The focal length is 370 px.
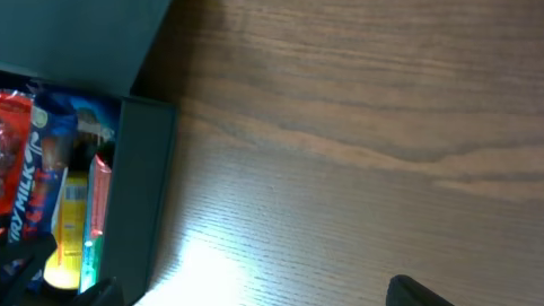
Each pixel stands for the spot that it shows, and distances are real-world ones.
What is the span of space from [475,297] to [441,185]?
0.090m

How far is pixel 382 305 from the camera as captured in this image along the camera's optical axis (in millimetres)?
294

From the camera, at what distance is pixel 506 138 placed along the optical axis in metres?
0.272

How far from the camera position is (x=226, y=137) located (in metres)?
0.309

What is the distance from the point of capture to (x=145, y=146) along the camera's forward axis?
27.4cm

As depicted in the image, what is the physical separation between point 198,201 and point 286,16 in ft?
0.557

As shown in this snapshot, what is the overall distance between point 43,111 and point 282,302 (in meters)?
0.234

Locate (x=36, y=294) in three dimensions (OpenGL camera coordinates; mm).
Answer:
(-196, -118, -287)

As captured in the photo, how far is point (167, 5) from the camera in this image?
10.18 inches

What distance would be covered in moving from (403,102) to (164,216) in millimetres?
222

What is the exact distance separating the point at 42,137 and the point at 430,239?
0.940 feet

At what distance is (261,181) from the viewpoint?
1.004ft

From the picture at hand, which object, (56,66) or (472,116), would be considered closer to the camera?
(56,66)

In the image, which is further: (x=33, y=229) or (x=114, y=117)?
(x=114, y=117)

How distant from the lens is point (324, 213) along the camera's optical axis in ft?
0.979

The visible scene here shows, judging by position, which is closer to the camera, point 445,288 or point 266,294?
point 445,288

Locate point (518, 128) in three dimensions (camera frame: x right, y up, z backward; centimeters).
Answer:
(17.5, 1.7, -27.0)

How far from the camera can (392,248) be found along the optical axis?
0.290m

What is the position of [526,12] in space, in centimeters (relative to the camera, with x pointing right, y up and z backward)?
(17.5, 9.6, -26.6)

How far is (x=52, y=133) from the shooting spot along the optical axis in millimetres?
229

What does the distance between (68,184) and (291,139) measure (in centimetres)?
18.0
